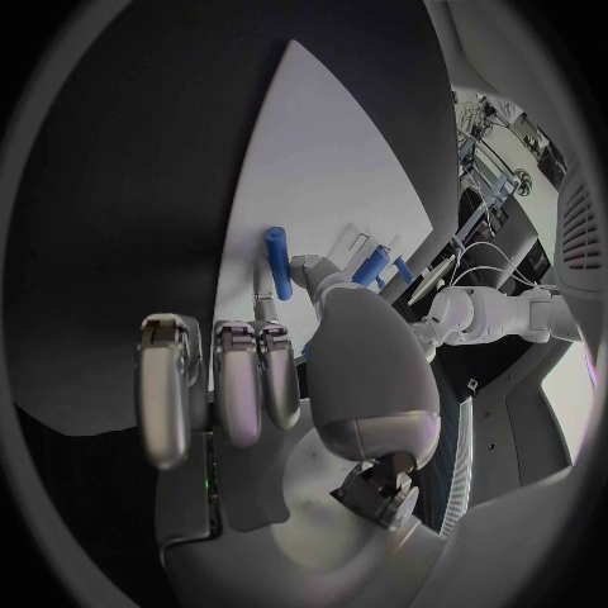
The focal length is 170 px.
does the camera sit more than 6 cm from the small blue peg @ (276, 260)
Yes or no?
Yes.

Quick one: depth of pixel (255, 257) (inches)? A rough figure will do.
5 in.

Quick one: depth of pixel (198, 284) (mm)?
116 mm.

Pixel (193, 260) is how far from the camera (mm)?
100 mm.

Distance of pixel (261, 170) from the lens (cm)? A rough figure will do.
8 cm.

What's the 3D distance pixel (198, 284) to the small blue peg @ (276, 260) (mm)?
62 mm.

